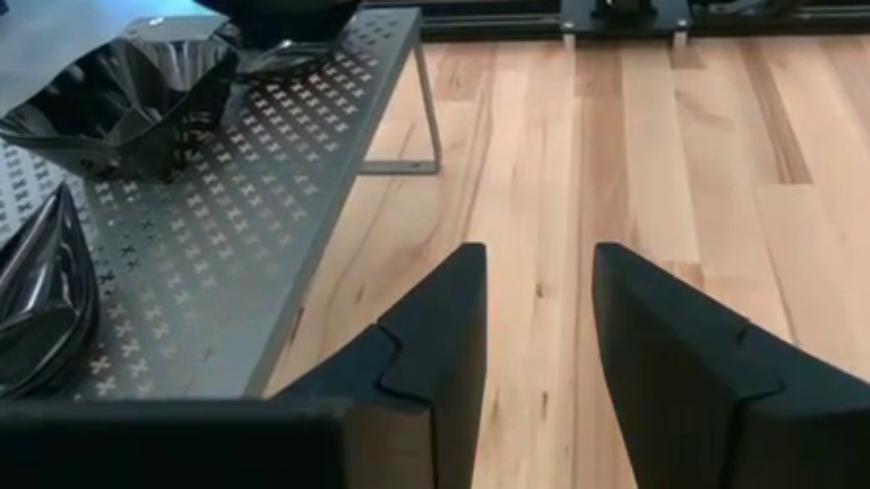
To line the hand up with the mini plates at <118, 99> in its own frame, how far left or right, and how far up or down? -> left by 8.2 inches; down by 1.1 inches
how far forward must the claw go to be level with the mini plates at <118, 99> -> 9.3 inches
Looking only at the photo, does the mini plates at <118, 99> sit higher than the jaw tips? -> yes
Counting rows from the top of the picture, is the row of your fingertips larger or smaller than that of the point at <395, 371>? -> smaller
